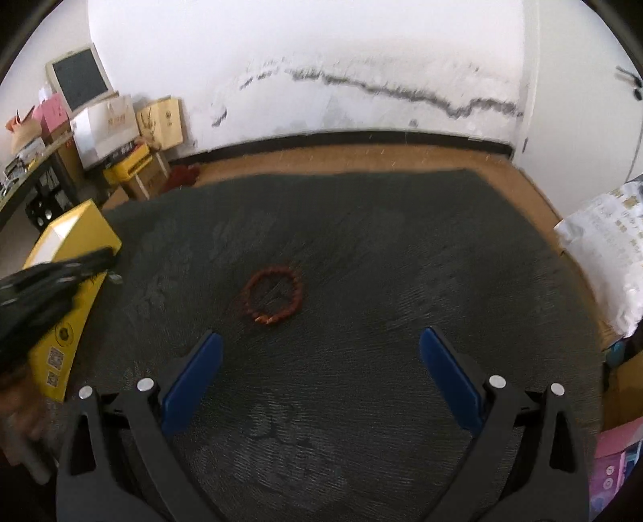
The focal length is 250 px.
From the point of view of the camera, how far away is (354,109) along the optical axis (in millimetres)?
1234

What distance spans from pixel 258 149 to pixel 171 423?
165.3cm

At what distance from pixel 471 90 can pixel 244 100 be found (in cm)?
137.5

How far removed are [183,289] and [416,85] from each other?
1488 millimetres

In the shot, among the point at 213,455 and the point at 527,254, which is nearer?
the point at 213,455

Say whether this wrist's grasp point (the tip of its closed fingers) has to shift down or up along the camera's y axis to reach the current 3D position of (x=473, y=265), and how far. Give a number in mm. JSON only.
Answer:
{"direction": "up", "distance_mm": 34}

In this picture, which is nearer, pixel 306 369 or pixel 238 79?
pixel 306 369

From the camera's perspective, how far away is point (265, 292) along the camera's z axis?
245 mm

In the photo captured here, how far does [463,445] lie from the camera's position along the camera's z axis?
0.128m

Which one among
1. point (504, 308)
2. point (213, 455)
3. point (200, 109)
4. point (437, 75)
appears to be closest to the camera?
point (213, 455)

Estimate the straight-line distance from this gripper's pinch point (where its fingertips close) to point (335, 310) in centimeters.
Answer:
9.6

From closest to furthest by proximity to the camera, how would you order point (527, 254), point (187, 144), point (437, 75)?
point (527, 254)
point (437, 75)
point (187, 144)

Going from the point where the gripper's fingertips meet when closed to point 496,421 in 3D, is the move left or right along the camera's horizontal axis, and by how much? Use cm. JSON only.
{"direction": "right", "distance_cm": 4.9}

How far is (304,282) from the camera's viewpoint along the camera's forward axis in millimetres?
248

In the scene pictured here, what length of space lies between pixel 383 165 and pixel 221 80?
1.099 m

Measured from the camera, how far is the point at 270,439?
0.153 m

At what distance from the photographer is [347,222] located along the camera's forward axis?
0.299m

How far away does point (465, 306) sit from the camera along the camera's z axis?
208 mm

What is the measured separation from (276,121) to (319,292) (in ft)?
4.684

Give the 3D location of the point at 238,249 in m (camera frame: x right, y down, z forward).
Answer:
(-0.103, -0.016, 0.288)

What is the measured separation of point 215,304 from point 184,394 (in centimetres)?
18.3

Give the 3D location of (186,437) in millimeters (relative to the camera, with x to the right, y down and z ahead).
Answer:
(-120, 153, 151)

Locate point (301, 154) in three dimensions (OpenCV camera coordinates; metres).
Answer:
(-0.130, -0.655, 1.391)

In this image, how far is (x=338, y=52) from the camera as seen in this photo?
0.965 metres

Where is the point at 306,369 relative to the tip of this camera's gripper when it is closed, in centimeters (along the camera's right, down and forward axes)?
(-1.5, 5.1, 6.2)

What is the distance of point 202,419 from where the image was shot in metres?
0.164

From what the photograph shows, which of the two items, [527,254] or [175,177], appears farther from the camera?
[175,177]
